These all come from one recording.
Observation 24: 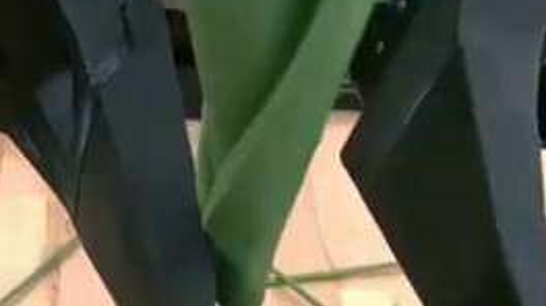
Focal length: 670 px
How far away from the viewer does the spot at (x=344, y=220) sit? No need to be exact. 52 cm.
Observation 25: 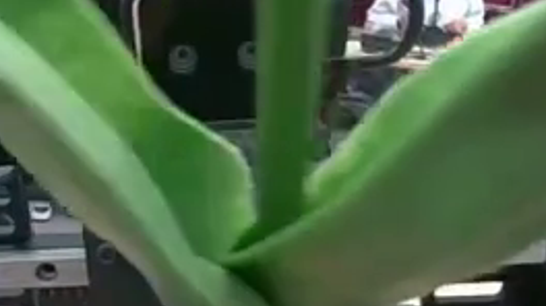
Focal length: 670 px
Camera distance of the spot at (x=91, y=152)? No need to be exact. 6 cm.
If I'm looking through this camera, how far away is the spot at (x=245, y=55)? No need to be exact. 19 cm.
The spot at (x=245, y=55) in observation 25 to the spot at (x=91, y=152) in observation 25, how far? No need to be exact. 13 cm.
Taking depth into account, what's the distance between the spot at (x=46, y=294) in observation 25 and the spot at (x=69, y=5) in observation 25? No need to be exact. 14 cm.
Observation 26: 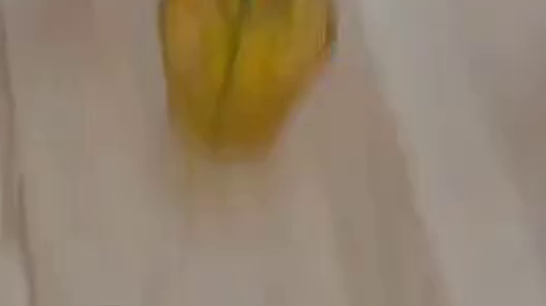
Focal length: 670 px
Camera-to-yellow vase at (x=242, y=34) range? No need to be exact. 25 cm.
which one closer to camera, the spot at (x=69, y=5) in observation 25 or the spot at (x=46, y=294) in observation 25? The spot at (x=69, y=5) in observation 25.
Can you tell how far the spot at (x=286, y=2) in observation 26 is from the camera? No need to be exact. 25 cm.
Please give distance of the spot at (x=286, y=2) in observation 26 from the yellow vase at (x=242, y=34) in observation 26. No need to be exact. 2 cm.
